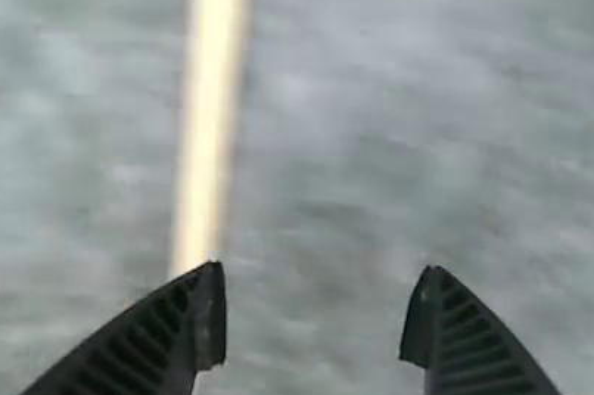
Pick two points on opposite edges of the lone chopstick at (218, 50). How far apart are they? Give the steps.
Physical size ≈ 1.0 cm
Edges: (189, 49), (241, 52)
Apparent size = √((241 - 189)² + (52 - 49)²) = 52 px
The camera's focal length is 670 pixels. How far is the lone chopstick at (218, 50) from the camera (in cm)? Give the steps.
Distance from the camera = focal length × physical size / apparent size = 670 × 1.0 / 52 = 12.9 cm
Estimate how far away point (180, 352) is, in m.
0.113
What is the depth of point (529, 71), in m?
0.138
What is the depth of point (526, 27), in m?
0.134
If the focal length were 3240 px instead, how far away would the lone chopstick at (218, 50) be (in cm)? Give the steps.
Distance from the camera = focal length × physical size / apparent size = 3240 × 1.0 / 52 = 62.3 cm
